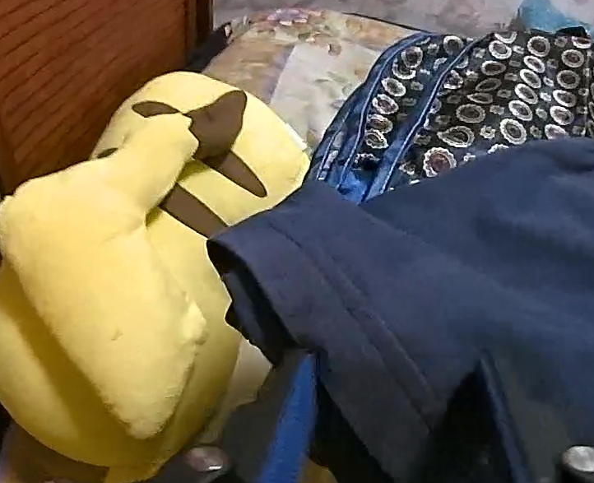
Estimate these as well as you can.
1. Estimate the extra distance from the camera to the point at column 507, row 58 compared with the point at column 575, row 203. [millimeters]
99 millimeters
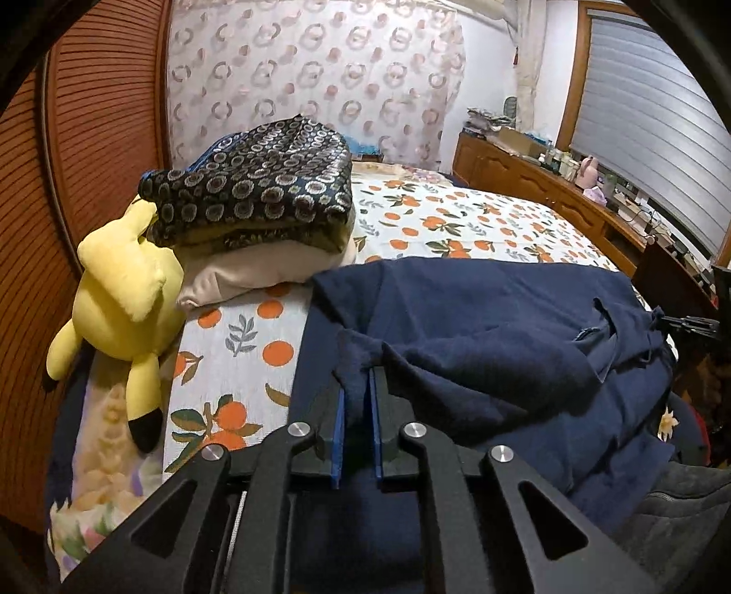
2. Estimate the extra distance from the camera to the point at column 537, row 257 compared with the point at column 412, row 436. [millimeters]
264 millimeters
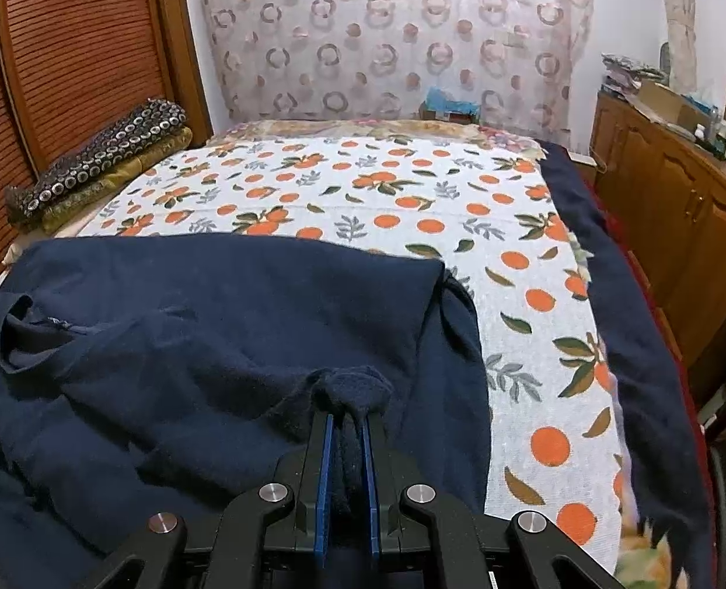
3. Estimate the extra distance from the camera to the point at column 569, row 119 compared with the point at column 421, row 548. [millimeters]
1632 millimeters
